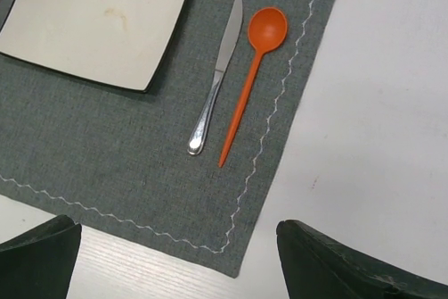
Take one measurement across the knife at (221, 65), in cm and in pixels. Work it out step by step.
Physical span ≈ 17.9 cm
Endpoints: (192, 155), (242, 2)
Span in the image = √((242 - 192)² + (155 - 2)²) = 161 px
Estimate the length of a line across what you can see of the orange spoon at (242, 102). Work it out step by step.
Physical span ≈ 17.4 cm
Endpoints: (222, 166), (274, 8)
Span in the image = √((274 - 222)² + (166 - 8)²) = 166 px
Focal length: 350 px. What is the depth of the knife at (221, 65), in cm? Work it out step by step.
Depth = focal length · physical span / span in the image = 350 · 17.9 / 161 = 38.9 cm
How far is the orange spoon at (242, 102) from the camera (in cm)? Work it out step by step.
Depth = focal length · physical span / span in the image = 350 · 17.4 / 166 = 36.7 cm
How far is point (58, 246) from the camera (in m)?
0.12
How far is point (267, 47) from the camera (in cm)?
37.1
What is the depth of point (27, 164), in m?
0.42
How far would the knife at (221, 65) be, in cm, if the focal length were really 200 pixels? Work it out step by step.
Depth = focal length · physical span / span in the image = 200 · 17.9 / 161 = 22.2 cm
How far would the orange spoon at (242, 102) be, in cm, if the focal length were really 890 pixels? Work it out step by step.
Depth = focal length · physical span / span in the image = 890 · 17.4 / 166 = 93.3 cm
